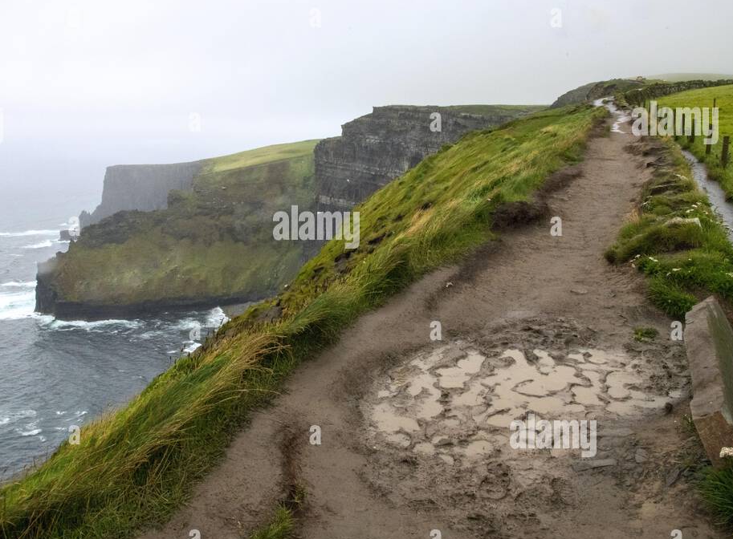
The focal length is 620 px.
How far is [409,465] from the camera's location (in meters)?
7.13

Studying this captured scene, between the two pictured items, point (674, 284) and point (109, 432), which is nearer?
point (109, 432)

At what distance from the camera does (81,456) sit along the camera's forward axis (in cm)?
665

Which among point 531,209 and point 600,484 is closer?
point 600,484

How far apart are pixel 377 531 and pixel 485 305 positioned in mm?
6402

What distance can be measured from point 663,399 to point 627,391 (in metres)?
0.44

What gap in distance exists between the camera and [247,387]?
26.1 ft

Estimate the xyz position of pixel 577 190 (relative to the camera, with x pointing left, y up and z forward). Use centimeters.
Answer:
(-678, 256, 2076)

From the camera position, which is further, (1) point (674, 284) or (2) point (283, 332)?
(1) point (674, 284)

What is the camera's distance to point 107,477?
19.9ft

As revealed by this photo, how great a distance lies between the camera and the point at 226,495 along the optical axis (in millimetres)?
6255

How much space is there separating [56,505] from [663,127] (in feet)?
143

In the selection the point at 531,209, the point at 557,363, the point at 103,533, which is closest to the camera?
the point at 103,533

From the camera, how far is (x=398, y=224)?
86.7 feet

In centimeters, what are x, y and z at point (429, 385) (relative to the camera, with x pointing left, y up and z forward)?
(-88, -165, 897)

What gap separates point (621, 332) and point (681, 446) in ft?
11.4

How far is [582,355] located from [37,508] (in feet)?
24.4

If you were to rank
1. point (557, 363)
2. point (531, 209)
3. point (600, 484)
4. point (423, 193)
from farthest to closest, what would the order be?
point (423, 193)
point (531, 209)
point (557, 363)
point (600, 484)

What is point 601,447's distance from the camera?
7.23 m

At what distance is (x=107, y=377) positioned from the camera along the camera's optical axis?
67899mm

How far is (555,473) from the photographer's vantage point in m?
6.85

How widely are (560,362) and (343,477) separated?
13.5 feet

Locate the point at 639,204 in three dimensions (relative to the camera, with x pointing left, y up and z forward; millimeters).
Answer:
(-7447, 1798, 17775)
